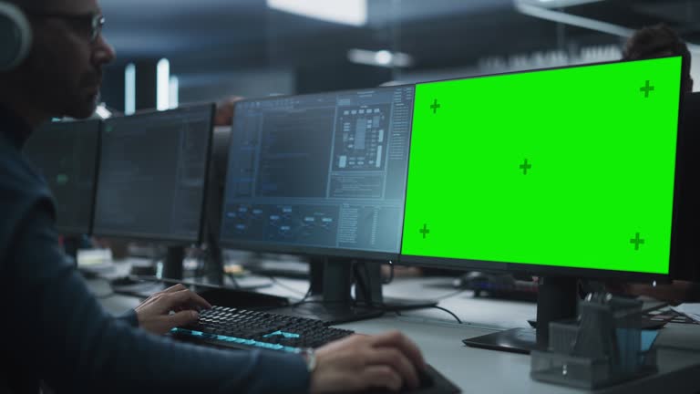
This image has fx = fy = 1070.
**Before I do anything, I need to know how wide the green screen monitor seen at (545, 181) is. Give it in cm. Just the number.**
49

**The pen holder or the green screen monitor seen at (545, 181), which one's closer?**
pen holder

